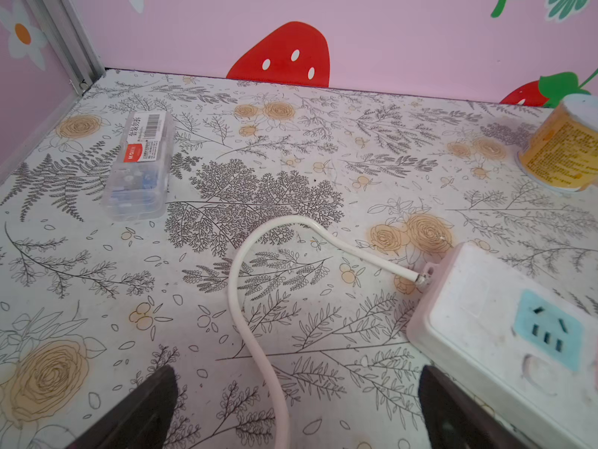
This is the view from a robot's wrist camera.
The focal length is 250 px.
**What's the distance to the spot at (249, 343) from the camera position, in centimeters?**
Approx. 15.1 centimeters

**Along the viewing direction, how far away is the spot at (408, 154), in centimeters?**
Approx. 28.8 centimeters

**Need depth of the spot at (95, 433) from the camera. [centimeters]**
Approx. 6.2 centimeters

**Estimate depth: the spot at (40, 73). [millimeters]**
Approx. 322 millimeters

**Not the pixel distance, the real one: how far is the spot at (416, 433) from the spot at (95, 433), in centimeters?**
Approx. 15.1 centimeters

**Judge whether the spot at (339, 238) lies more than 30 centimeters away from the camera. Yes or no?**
No

